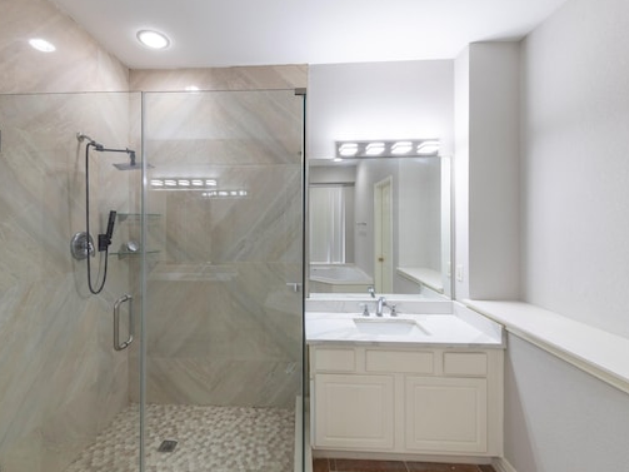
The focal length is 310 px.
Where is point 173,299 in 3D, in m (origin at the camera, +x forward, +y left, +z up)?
(1.64, 0.79, -0.36)

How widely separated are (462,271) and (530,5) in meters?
1.52

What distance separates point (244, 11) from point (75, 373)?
2172mm

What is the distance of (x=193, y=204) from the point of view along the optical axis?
1.63 meters

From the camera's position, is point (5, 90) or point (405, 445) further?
point (405, 445)

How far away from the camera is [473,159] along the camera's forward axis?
6.81 feet

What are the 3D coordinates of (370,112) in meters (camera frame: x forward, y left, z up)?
(2.26, -0.38, 0.88)

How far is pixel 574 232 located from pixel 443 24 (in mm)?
1330

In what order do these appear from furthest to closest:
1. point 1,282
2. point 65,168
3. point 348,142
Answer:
point 348,142
point 65,168
point 1,282

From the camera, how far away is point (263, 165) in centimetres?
168

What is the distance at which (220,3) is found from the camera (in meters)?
1.58

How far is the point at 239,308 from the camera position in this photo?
1.67 m

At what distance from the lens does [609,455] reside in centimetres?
119

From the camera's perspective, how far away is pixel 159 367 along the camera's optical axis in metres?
1.62

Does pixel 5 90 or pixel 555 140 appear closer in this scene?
pixel 5 90

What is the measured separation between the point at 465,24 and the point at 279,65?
1148mm

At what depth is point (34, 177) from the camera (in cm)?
139

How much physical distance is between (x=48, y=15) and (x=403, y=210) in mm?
2359

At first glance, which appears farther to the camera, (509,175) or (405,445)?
(509,175)

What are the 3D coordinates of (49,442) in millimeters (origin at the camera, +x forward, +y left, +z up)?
(1427, 1345, -1045)

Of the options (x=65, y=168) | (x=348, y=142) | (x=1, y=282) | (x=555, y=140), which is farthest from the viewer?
(x=348, y=142)

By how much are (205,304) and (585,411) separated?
172 centimetres

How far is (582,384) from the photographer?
1305 mm
